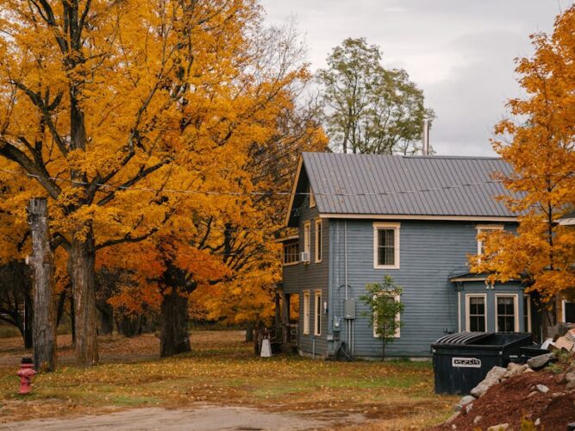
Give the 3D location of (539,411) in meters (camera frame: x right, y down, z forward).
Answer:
(3.36, 2.62, 11.79)

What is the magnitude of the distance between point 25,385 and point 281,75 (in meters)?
19.6

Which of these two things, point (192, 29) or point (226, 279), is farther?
point (226, 279)

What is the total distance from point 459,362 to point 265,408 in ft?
15.5

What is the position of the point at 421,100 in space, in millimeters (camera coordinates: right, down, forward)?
(8682, -7431, 56901)

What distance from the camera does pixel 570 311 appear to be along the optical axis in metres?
35.1

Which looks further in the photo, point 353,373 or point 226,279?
point 226,279

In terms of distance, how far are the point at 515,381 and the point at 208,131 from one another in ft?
54.5

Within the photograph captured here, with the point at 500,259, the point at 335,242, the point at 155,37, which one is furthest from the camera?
the point at 335,242

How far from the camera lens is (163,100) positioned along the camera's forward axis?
27.0 m

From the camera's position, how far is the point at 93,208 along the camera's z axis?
2597cm

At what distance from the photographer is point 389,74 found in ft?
185

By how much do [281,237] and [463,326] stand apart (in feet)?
44.6

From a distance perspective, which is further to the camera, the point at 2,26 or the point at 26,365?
the point at 2,26

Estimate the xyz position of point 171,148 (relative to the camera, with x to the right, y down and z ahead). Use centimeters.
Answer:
(-381, -220, 2892)

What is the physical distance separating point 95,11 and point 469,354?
1599 centimetres

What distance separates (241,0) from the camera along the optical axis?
27.5m

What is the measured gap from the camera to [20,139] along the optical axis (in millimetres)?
27485

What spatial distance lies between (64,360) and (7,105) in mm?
14784

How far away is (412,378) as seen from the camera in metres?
25.5

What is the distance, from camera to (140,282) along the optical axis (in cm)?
3680

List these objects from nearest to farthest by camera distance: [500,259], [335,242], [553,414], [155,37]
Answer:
1. [553,414]
2. [500,259]
3. [155,37]
4. [335,242]

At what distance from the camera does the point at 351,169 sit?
123 ft
